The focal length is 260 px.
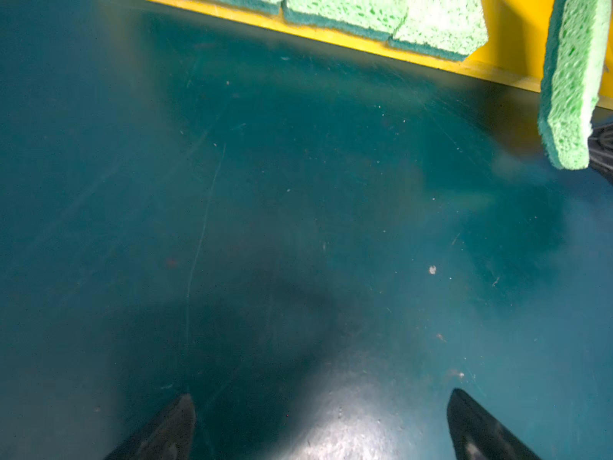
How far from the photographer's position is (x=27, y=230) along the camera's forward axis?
0.335ft

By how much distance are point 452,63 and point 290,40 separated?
4.87 inches

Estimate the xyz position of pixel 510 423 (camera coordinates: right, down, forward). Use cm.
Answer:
(13.3, 11.7, 15.2)

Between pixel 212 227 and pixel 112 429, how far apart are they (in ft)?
0.26

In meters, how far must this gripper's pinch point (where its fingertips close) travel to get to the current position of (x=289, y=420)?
0.04

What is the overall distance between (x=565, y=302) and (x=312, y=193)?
0.22m

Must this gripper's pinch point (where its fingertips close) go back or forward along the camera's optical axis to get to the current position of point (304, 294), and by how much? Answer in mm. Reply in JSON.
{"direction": "forward", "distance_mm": 39}

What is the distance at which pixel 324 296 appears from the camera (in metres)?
0.13

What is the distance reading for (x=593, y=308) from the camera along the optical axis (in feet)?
0.67

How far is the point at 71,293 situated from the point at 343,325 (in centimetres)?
11.5

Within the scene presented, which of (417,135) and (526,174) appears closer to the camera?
(417,135)

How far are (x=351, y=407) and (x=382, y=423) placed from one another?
0.02 metres

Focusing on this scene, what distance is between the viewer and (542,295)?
0.19 metres

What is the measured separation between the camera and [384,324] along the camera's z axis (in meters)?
0.14

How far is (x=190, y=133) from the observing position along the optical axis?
0.424 ft

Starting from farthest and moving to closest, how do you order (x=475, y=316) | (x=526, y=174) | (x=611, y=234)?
1. (x=611, y=234)
2. (x=526, y=174)
3. (x=475, y=316)

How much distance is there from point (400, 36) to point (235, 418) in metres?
0.21

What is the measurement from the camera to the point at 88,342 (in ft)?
0.33

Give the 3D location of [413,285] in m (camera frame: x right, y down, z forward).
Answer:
(0.065, 0.031, 0.150)

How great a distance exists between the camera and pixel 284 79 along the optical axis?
15.2cm

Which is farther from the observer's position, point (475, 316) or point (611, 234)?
point (611, 234)

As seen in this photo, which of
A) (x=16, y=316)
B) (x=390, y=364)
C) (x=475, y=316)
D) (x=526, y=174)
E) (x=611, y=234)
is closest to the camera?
(x=16, y=316)

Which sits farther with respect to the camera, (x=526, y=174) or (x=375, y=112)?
(x=526, y=174)

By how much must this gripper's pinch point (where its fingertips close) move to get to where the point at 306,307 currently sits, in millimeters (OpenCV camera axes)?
(-4, -20, 37)

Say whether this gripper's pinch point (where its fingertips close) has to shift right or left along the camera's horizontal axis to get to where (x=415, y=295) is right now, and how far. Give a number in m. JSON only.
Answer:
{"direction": "right", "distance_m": 0.061}

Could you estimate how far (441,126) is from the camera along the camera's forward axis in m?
0.19

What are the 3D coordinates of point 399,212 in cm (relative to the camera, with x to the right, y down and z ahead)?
(5.8, -1.0, 15.9)
